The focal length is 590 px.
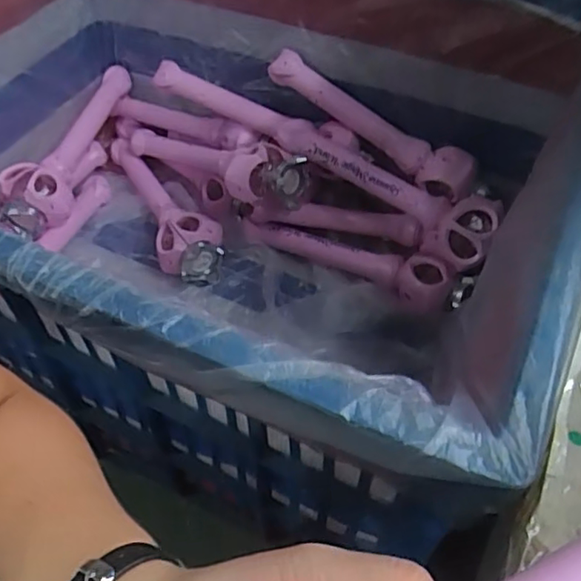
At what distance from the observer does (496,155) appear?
2.689 feet

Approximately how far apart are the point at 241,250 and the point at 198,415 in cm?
46.2

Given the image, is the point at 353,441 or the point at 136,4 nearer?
the point at 353,441

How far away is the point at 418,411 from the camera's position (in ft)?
1.081

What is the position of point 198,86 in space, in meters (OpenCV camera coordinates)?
(-0.140, -0.310, 0.898)

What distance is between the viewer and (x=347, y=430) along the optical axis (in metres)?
0.336

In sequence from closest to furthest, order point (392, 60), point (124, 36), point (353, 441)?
point (353, 441), point (392, 60), point (124, 36)

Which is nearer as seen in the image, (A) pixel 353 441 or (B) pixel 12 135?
(A) pixel 353 441

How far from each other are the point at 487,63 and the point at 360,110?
0.617 feet

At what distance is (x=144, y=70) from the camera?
3.314 feet

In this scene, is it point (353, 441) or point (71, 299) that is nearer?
point (353, 441)

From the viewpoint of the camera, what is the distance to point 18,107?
87.6 cm

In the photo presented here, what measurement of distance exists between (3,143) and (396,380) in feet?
2.504

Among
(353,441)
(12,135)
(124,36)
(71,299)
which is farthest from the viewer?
(124,36)

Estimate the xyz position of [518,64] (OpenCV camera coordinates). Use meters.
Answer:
(0.283, -0.281, 0.733)

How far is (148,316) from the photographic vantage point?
1.220 feet

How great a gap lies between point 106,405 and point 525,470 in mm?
450

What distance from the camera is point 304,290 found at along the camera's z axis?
2.922ft

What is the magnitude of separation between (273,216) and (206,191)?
0.120 metres

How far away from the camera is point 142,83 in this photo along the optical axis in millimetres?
1017

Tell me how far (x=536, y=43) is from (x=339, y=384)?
57.3cm

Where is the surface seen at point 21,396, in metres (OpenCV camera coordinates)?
(-0.138, 0.055, 0.305)

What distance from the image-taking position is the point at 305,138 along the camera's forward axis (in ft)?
2.759
